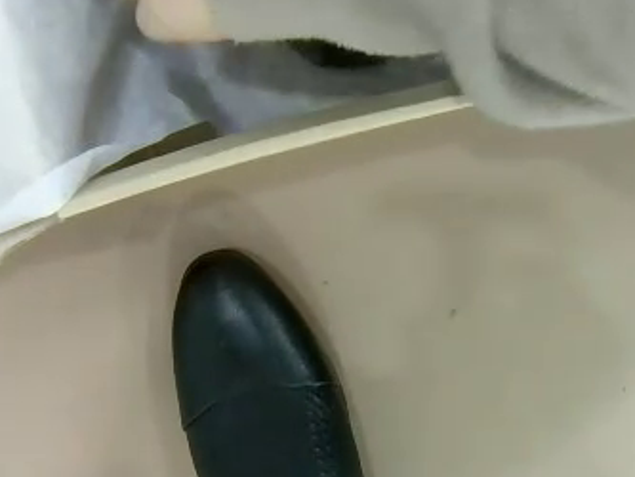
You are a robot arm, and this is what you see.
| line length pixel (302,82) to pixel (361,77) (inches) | 1.1 |
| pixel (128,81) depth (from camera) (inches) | 9.9 |
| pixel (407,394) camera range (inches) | 14.3 |
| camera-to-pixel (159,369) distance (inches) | 14.3 |
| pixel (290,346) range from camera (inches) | 12.6 |
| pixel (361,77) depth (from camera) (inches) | 13.0 |
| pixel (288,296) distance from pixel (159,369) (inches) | 3.5 |
